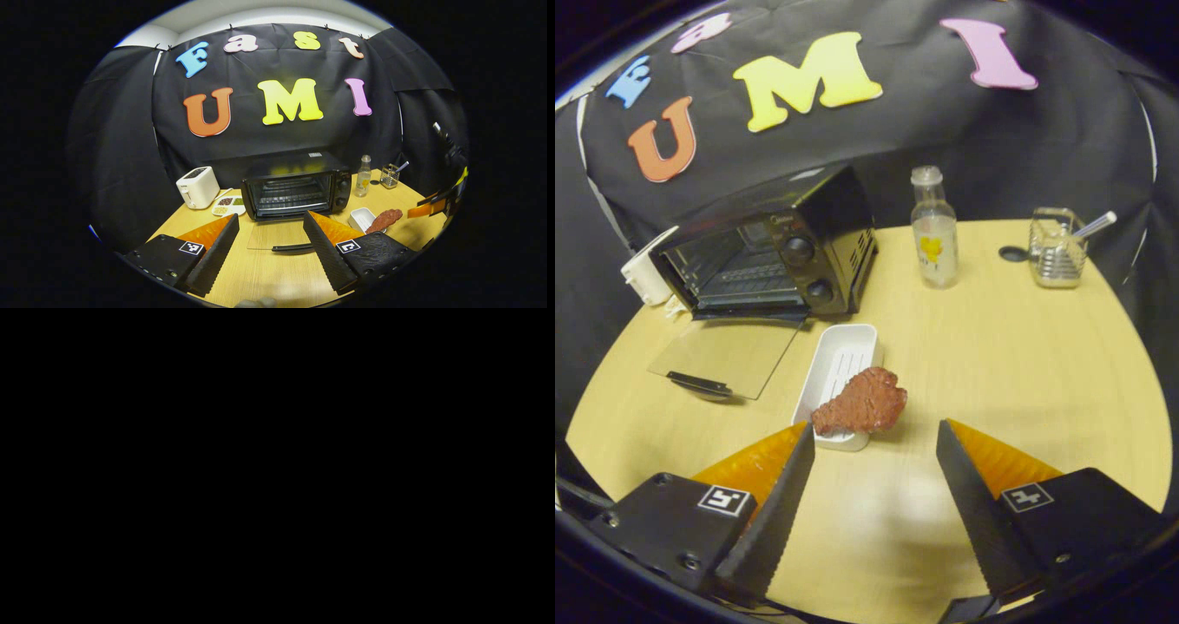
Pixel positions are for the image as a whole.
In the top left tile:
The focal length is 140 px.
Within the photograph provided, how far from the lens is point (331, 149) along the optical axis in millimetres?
719

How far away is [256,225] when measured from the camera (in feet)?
1.35

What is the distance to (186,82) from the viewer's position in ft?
1.99

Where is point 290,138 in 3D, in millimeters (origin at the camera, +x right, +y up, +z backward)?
(101, 109, -710)

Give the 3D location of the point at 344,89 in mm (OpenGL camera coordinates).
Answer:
(442, 469, -645)

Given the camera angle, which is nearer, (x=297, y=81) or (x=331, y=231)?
(x=331, y=231)

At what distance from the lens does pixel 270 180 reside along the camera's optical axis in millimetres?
365

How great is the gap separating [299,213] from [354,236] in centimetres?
35.2

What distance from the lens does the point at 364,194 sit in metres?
0.44

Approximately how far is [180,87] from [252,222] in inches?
36.26

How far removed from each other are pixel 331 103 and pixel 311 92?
0.14m

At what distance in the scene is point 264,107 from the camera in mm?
683

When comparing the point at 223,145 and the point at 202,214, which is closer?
the point at 202,214

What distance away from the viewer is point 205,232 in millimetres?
91

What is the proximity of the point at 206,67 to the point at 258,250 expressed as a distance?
1.04m

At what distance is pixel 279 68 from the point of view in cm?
64.5

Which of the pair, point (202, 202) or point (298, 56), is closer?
point (202, 202)
